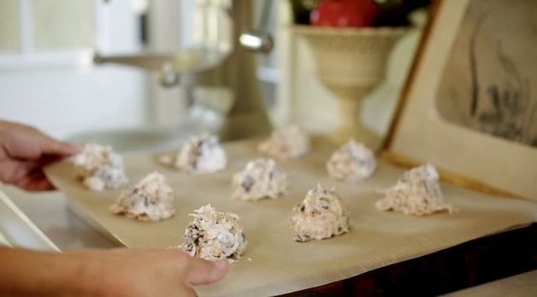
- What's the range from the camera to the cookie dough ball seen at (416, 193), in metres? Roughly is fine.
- The cookie dough ball seen at (416, 193) sits about 0.82 metres away.
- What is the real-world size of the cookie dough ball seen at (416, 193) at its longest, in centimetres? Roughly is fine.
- My estimate is 5 centimetres.
